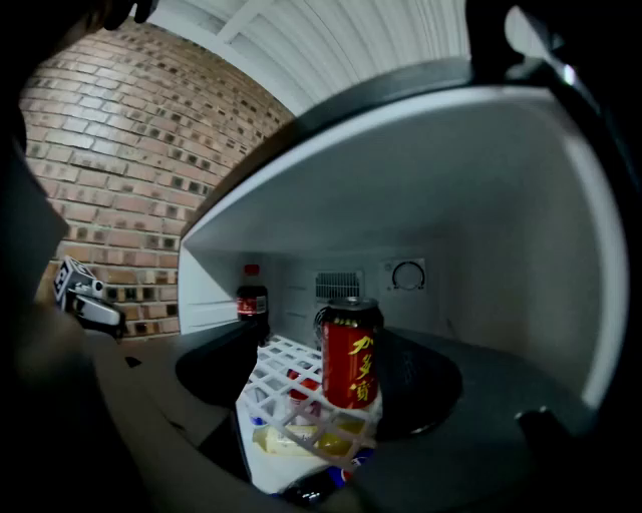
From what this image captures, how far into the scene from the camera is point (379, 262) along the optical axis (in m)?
0.22

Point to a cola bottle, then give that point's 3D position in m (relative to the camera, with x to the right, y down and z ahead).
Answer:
(252,300), at (-0.124, 0.083, 0.251)

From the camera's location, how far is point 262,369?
7.16 inches

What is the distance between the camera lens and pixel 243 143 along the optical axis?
0.67 m

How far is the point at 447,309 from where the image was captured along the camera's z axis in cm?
16.1

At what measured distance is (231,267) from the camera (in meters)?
0.27

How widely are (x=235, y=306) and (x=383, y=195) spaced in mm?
315

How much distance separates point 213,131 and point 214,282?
0.77 meters

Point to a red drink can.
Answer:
(352,350)

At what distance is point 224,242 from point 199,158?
62.4 cm

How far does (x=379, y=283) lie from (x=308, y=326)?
0.16 m

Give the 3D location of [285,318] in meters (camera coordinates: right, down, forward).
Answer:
(-0.082, 0.145, 0.321)

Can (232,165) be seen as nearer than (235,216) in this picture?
No

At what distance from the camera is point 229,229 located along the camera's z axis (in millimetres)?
138

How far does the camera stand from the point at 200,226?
0.13 m

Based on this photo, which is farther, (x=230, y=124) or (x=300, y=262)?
(x=230, y=124)

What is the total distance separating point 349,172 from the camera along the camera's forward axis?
0.06 meters

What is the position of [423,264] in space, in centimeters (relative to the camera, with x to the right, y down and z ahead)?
(14.1, 1.4, 18.5)

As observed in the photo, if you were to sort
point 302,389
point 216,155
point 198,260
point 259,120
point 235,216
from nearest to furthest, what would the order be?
point 235,216
point 302,389
point 198,260
point 216,155
point 259,120
